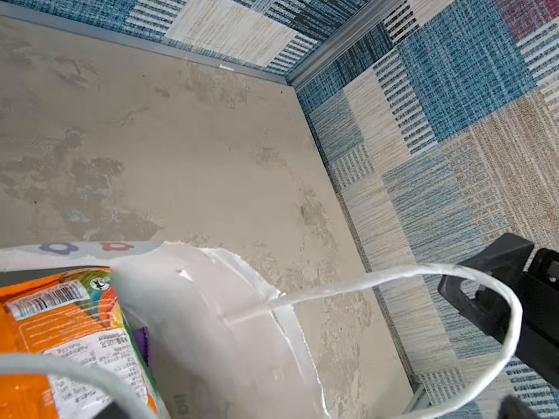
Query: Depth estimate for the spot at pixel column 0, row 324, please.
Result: The camera sees the spot at pixel column 0, row 324 at a depth of 8 inches.
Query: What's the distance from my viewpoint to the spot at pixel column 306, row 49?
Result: The distance between the camera and the spot at pixel column 306, row 49 comes out to 33 inches.
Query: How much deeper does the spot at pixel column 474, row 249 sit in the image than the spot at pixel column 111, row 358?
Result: Compared with the spot at pixel column 111, row 358, the spot at pixel column 474, row 249 is farther from the lens by 19 inches.
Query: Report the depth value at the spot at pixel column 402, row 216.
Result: The camera sees the spot at pixel column 402, row 216 at a depth of 31 inches.
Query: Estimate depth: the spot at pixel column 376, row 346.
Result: The depth of the spot at pixel column 376, row 346 is 29 inches.
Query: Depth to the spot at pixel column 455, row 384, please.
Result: The spot at pixel column 455, row 384 appears at a camera distance of 29 inches.
